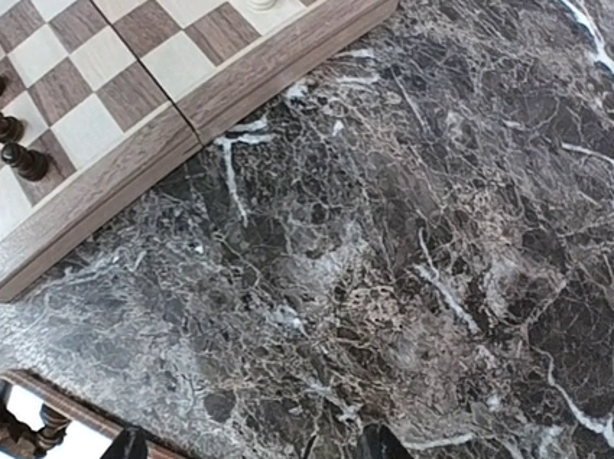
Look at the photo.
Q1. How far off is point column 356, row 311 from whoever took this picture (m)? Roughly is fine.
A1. 0.24 metres

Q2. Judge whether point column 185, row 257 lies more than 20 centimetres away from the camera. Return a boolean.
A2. True

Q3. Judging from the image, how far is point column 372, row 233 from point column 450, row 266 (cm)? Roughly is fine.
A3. 4 centimetres

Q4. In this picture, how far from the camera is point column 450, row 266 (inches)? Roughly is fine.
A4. 10 inches

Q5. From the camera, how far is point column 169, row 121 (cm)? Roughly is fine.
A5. 23 centimetres

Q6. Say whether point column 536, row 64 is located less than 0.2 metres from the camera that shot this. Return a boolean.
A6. False

